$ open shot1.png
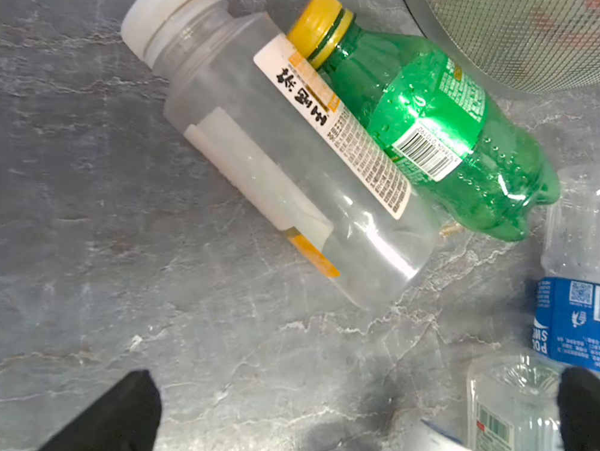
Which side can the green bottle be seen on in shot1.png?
right
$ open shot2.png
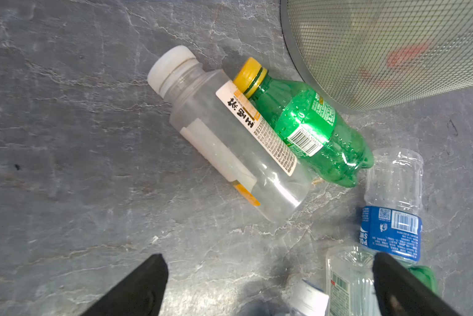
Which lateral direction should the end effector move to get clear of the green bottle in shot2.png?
left
